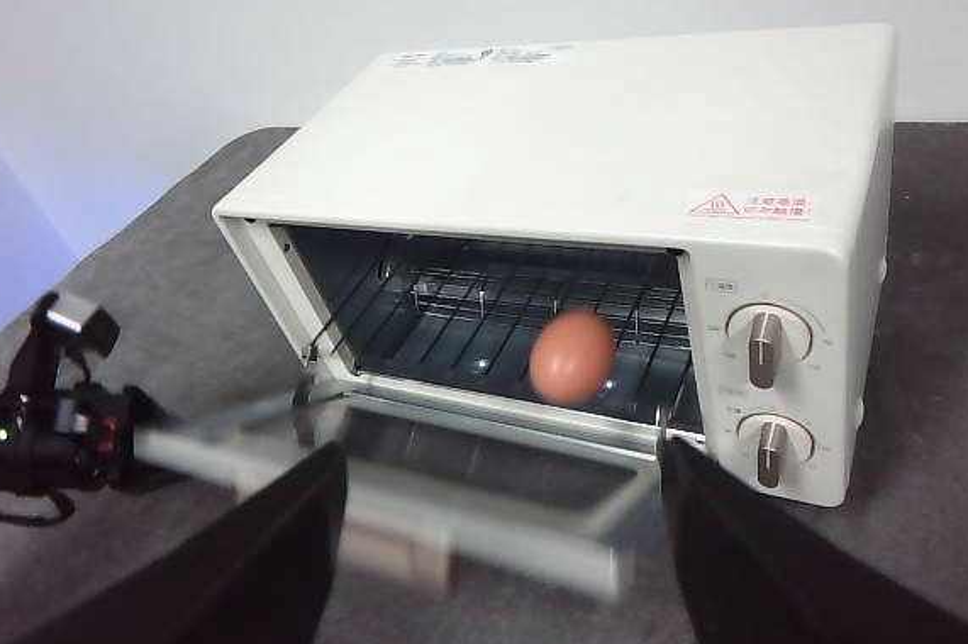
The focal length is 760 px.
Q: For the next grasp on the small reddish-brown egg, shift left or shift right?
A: right
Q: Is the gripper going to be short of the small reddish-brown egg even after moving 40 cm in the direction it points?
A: no
